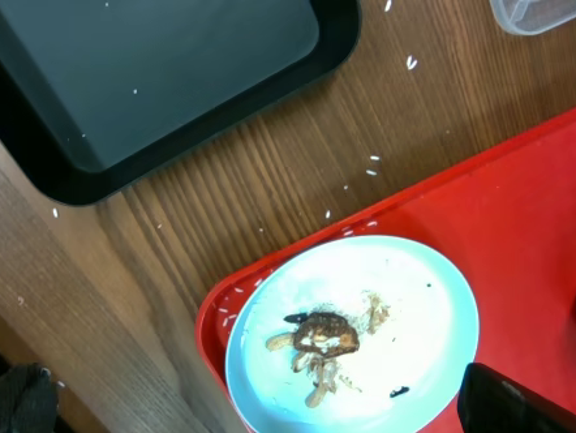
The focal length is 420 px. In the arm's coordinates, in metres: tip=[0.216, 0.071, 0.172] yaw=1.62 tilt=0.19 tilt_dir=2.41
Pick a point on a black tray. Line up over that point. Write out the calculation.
Black tray: pixel (78, 168)
Going straight down, the gripper lands at: (217, 195)
Gap right in the picture ≈ -0.082 m
Gap up in the picture ≈ 0.018 m
Picture right, in the arm's axes = (cos(yaw), sin(yaw)) = (cos(1.62), sin(1.62)) = (-0.049, 0.999)
Picture up, in the arm's axes = (-sin(yaw), cos(yaw)) = (-0.999, -0.049)
Move = gap right × picture right + gap up × picture up = -0.082 × (-0.049, 0.999) + 0.018 × (-0.999, -0.049) = (-0.014, -0.083) m
New position = tip + move = (0.216, 0.071) + (-0.014, -0.083) = (0.202, -0.012) m
Length of the move = √((-0.014)² + (-0.083)²) = 0.084 m
Already lined up (within 0.02 m)? 0.084 ≥ 0.02, so no
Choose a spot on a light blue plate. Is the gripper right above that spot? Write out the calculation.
Light blue plate: pixel (391, 266)
Going straight down, the gripper lands at: (217, 195)
Gap right in the picture ≈ 0.119 m
Gap up in the picture ≈ -0.050 m
Picture right, in the arm's axes = (cos(yaw), sin(yaw)) = (cos(1.62), sin(1.62)) = (-0.049, 0.999)
Picture up, in the arm's axes = (-sin(yaw), cos(yaw)) = (-0.999, -0.049)
Move = gap right × picture right + gap up × picture up = 0.119 × (-0.049, 0.999) + (-0.050) × (-0.999, -0.049) = (0.044, 0.121) m
New position = tip + move = (0.216, 0.071) + (0.044, 0.121) = (0.260, 0.192) m
Length of the move = √(0.044² + 0.121²) = 0.129 m
Lined up (within 0.02 m)? 0.129 ≥ 0.02, so no
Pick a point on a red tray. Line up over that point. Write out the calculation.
Red tray: pixel (559, 196)
Going straight down, the gripper lands at: (217, 195)
Gap right in the picture ≈ 0.244 m
Gap up in the picture ≈ -0.004 m
Picture right, in the arm's axes = (cos(yaw), sin(yaw)) = (cos(1.62), sin(1.62)) = (-0.049, 0.999)
Picture up, in the arm's axes = (-sin(yaw), cos(yaw)) = (-0.999, -0.049)
Move = gap right × picture right + gap up × picture up = 0.244 × (-0.049, 0.999) + (-0.004) × (-0.999, -0.049) = (-0.008, 0.244) m
New position = tip + move = (0.216, 0.071) + (-0.008, 0.244) = (0.208, 0.315) m
Length of the move = √((-0.008)² + 0.244²) = 0.244 m
Already lined up (within 0.02 m)? 0.244 ≥ 0.02, so no
